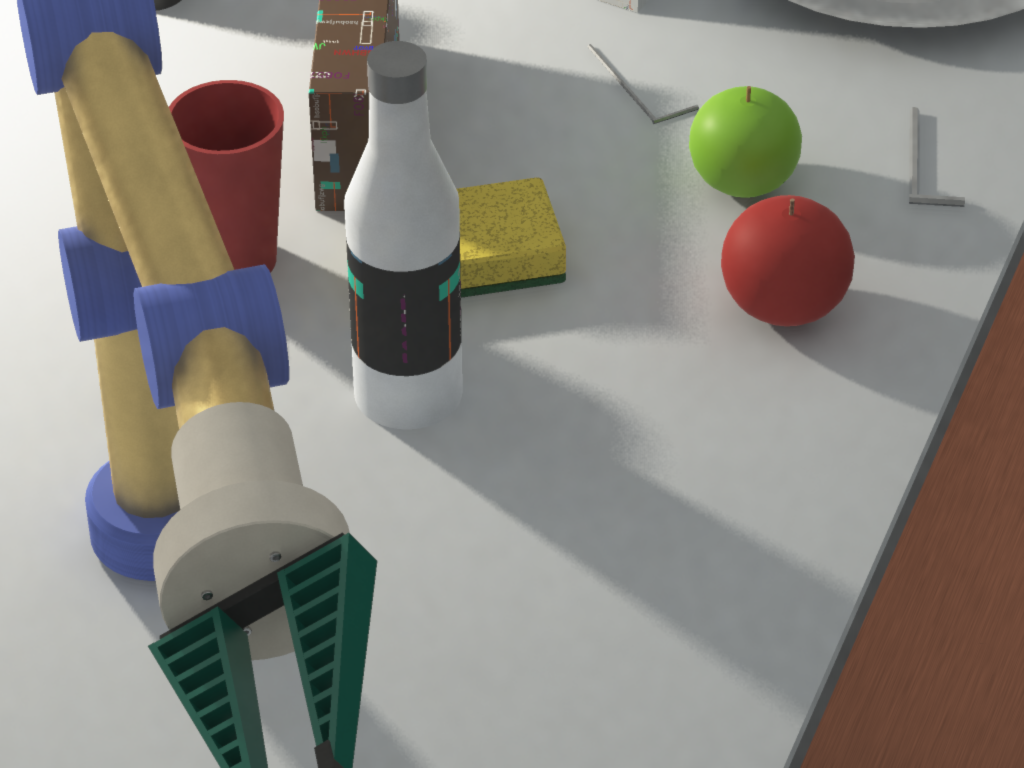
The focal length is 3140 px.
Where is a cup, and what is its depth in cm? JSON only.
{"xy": [236, 162], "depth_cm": 172.9}
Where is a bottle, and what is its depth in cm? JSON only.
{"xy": [403, 254], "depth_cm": 163.1}
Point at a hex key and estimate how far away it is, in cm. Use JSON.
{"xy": [636, 98], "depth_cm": 192.4}
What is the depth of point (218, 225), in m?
1.766
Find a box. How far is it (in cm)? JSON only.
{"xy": [343, 90], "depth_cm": 179.1}
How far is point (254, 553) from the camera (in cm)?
129.3
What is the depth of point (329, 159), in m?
1.824
